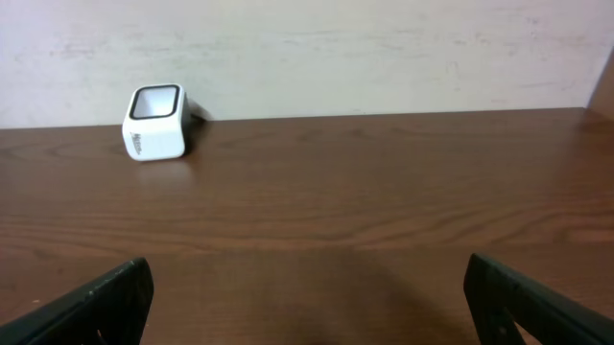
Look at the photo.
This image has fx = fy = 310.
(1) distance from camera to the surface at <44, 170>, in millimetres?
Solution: 480 mm
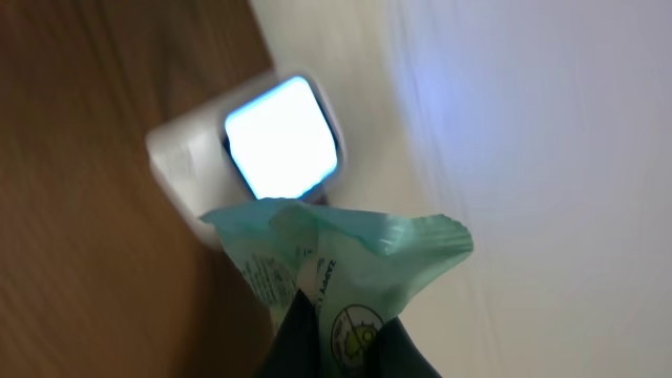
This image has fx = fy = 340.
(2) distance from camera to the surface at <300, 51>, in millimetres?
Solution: 320 mm
